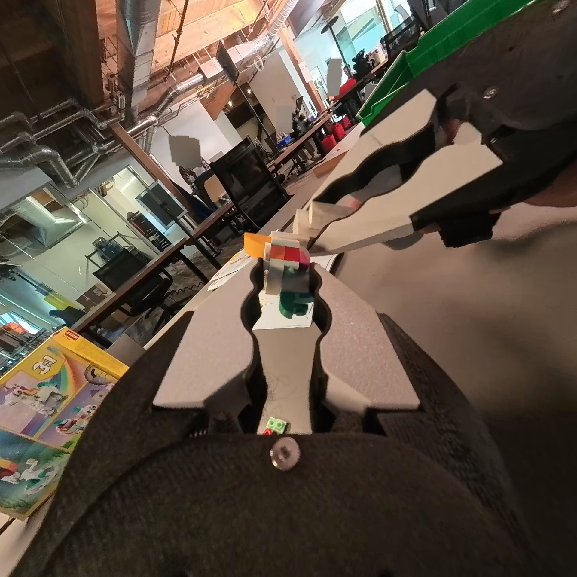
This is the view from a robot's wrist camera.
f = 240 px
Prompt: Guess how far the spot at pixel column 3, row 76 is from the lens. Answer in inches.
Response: Around 115.3 in.

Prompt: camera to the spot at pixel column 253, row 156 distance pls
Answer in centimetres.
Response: Around 206.9 cm.

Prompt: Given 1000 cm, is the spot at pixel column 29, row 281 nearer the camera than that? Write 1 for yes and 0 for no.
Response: 1

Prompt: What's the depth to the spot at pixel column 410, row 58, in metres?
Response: Around 0.486 m.

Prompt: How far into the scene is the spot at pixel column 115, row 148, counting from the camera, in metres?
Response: Around 4.510 m.

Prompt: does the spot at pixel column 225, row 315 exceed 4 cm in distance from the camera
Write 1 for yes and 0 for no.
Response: 1

